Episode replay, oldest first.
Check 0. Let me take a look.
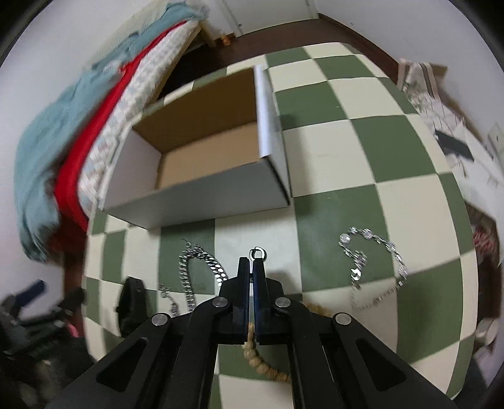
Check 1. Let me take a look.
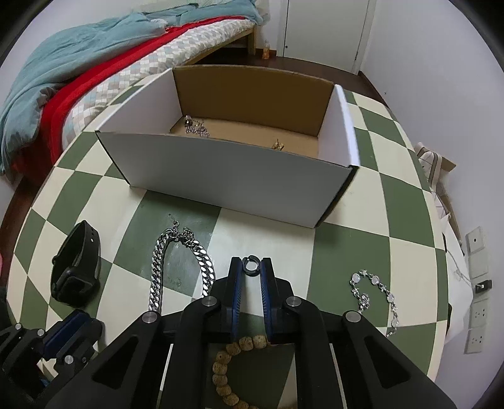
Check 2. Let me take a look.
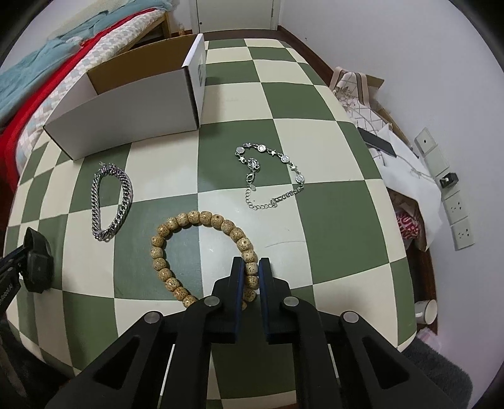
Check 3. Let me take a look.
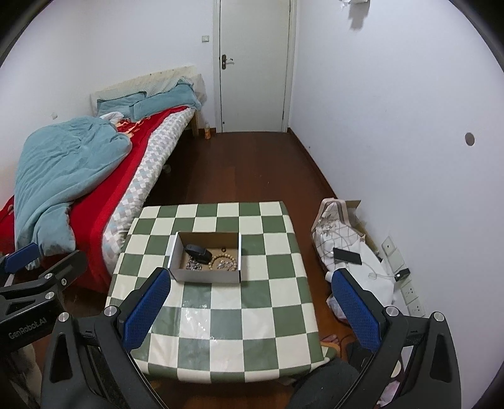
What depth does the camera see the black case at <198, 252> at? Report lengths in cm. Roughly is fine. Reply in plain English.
Looking through the camera, the black case at <198, 252> is about 49 centimetres away.
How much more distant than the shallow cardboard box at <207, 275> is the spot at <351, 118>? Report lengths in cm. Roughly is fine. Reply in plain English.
Relative to the shallow cardboard box at <207, 275>, the spot at <351, 118> is further back by 56 centimetres.
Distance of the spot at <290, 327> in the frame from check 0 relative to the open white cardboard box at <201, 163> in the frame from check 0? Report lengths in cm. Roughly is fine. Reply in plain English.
Between the open white cardboard box at <201, 163> in the frame from check 0 and the spot at <290, 327> in the frame from check 0, the distance is 20 centimetres.
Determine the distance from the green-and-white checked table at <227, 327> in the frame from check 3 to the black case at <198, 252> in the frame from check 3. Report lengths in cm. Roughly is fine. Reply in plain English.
The green-and-white checked table at <227, 327> in the frame from check 3 and the black case at <198, 252> in the frame from check 3 are 21 centimetres apart.
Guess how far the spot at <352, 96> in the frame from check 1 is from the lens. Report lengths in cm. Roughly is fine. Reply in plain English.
The distance from the camera to the spot at <352, 96> in the frame from check 1 is 27 centimetres.
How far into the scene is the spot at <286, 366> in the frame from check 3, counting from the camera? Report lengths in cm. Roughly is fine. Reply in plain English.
The spot at <286, 366> in the frame from check 3 appears at a camera distance of 33 centimetres.
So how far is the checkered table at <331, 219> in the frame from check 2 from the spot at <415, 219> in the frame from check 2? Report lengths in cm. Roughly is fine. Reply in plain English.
In the real scene, the checkered table at <331, 219> in the frame from check 2 and the spot at <415, 219> in the frame from check 2 are separated by 46 centimetres, point to point.
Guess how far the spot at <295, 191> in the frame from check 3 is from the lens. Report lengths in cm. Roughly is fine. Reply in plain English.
Looking through the camera, the spot at <295, 191> in the frame from check 3 is about 148 centimetres away.
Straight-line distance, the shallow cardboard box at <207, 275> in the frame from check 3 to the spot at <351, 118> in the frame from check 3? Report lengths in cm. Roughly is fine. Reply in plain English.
The Euclidean distance from the shallow cardboard box at <207, 275> in the frame from check 3 to the spot at <351, 118> in the frame from check 3 measures 120 centimetres.
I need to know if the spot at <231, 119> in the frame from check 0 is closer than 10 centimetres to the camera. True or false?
False
